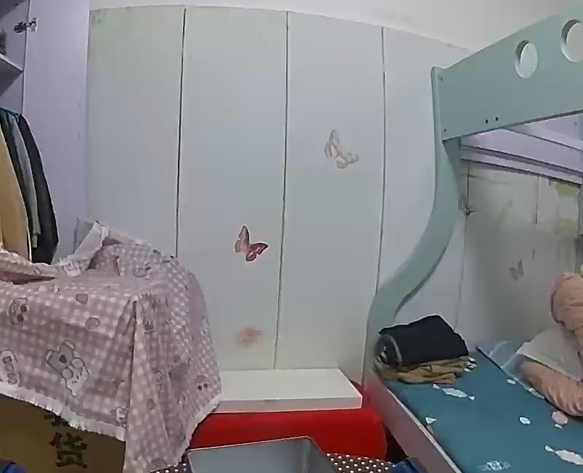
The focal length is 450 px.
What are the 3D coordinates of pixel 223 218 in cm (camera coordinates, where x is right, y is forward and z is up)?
(-25.7, 170.9, 7.3)

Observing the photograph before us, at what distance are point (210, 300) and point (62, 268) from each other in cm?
59.5

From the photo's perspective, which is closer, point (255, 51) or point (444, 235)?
point (255, 51)

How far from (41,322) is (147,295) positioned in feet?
0.85

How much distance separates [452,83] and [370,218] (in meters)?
0.67

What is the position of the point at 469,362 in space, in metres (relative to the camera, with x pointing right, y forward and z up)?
(0.794, 1.807, -0.503)

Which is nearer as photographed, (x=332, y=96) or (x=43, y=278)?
(x=43, y=278)

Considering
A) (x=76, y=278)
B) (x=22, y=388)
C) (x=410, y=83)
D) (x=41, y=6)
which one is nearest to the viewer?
(x=22, y=388)

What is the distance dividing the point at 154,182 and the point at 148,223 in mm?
161

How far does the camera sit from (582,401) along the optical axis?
4.075ft

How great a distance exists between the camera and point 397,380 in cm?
158.2

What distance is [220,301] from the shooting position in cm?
172.2

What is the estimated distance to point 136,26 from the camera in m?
1.60

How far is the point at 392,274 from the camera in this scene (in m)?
1.84

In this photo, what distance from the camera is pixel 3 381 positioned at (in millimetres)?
844

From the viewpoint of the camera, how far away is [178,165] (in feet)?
5.47

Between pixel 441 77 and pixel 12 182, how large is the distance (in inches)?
65.17

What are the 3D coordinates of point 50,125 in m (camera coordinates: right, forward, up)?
(-0.866, 1.483, 0.461)

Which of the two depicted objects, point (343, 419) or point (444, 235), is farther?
point (444, 235)

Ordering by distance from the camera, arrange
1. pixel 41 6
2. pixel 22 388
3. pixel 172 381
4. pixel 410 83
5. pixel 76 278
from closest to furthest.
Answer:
1. pixel 22 388
2. pixel 172 381
3. pixel 76 278
4. pixel 41 6
5. pixel 410 83

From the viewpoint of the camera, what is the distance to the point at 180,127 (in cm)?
165.9

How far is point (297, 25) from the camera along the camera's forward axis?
1.72 meters

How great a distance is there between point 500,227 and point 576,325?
0.61m
